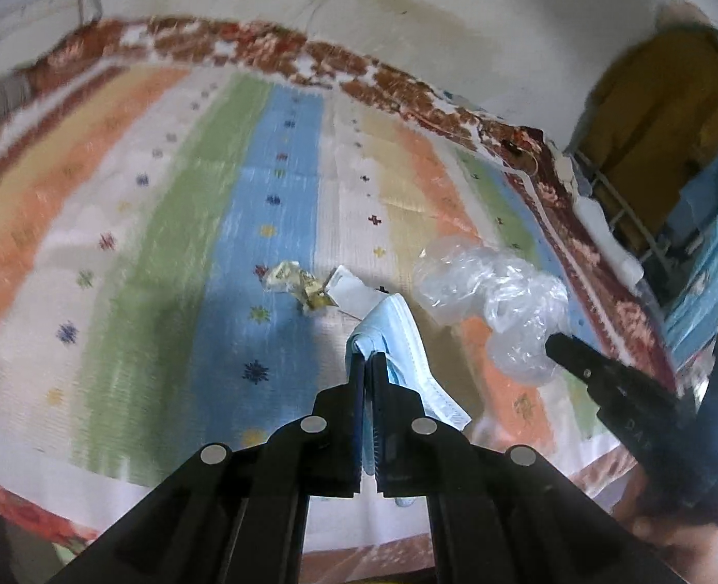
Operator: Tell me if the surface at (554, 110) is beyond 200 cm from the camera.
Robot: nope
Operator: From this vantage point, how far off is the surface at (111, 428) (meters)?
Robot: 0.174
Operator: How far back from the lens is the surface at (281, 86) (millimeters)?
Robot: 632
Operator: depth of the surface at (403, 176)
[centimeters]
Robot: 57.9
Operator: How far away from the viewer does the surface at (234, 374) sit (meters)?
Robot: 0.253
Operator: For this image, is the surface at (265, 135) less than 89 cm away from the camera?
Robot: yep
